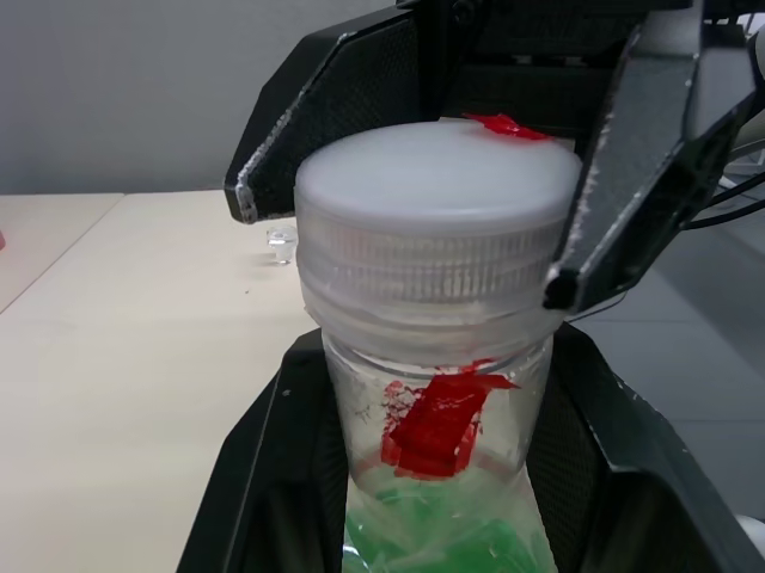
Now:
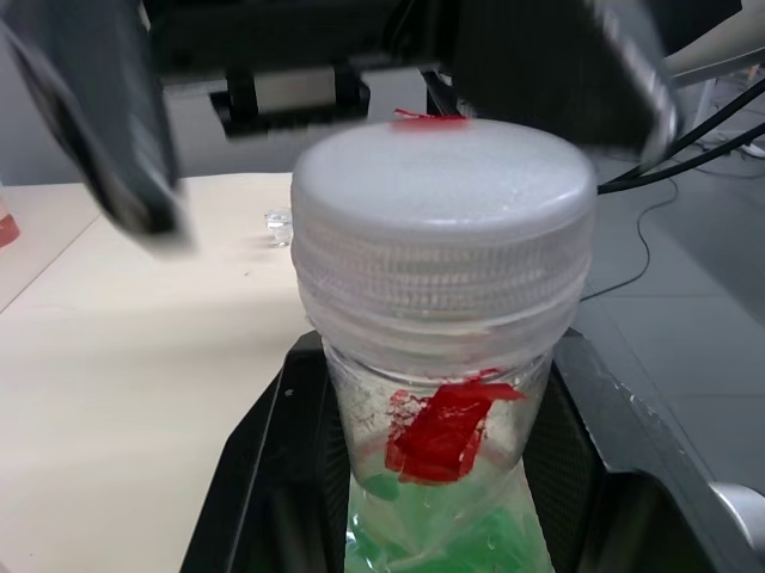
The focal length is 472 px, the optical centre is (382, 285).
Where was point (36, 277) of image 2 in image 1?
[29, 288]
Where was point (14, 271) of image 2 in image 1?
[6, 282]
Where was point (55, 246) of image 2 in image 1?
[48, 257]
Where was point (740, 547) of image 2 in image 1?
on the gripper
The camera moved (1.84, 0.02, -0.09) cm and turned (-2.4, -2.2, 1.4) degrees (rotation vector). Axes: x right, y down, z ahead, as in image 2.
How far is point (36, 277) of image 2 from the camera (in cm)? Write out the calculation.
In image 1: (29, 288)
Lens distortion: small
Without the rotation = (29, 288) rotated by (2.4, 2.2, -1.4) degrees = (56, 277)
Shift in x = 56 − 36 = 20 px
Pixels from centre = 56 − 382 = -326 px
Depth = (focal length × move right − pixels from centre × move ahead) / shift = (472 × 1.84 − (-326) × (-0.09)) / 20 = (868.48 − 29.34) / 20 = 839.14 / 20 = 42.0 cm
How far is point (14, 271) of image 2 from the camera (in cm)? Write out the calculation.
In image 1: (6, 282)
Lens distortion: too large to triangulate
Depth ≈ 42.5 cm
